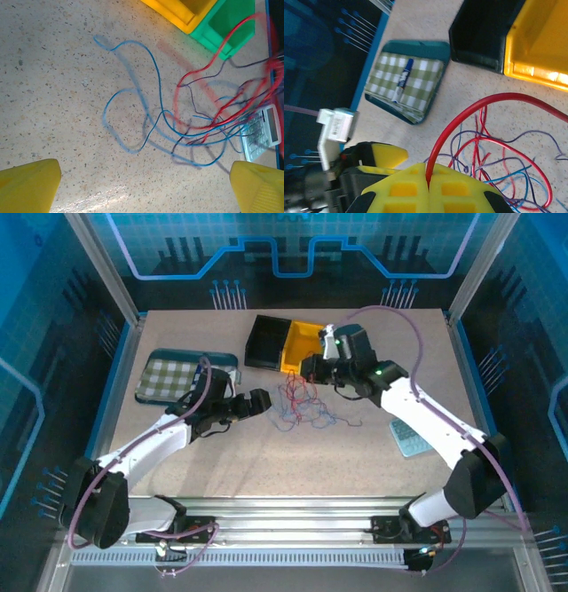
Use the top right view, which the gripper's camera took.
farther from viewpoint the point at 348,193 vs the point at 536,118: the point at 536,118
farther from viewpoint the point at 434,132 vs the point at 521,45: the point at 434,132
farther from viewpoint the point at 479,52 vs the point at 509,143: the point at 479,52
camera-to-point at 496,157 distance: 0.297 m
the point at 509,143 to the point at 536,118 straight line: 0.058 m
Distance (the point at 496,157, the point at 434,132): 0.144 m
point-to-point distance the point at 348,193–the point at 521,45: 0.311 m
